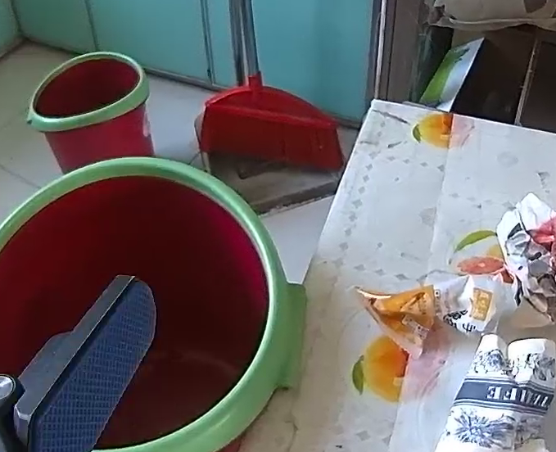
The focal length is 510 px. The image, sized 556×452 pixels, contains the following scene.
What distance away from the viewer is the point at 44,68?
1393 mm

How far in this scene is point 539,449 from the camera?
23.1 centimetres

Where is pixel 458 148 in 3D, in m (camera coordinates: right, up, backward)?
(0.163, 0.068, -0.430)

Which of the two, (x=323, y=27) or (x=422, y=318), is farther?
(x=323, y=27)

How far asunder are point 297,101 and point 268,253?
2.217ft

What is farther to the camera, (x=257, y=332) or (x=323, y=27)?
(x=323, y=27)

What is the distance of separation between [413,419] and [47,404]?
0.825 ft

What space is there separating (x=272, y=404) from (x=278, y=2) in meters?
0.874

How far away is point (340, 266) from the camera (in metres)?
0.359

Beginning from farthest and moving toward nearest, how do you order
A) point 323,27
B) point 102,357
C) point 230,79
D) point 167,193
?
1. point 230,79
2. point 323,27
3. point 167,193
4. point 102,357

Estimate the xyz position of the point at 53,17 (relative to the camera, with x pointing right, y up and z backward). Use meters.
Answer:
(-0.716, 0.594, -1.344)

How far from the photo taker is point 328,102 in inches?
42.96

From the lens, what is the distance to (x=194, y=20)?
1103 mm

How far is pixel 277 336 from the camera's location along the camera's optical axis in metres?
0.297

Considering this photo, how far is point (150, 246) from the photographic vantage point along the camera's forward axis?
1.409ft

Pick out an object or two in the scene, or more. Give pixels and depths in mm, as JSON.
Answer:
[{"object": "orange snack packet", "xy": [413, 309], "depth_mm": 292}, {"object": "crumpled ball", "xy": [540, 255], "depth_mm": 290}, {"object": "smaller red bin", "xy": [91, 116], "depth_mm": 813}, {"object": "white patterned wrapper", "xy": [494, 411], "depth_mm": 237}]

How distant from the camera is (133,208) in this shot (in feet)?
1.325

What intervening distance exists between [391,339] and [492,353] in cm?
7.4
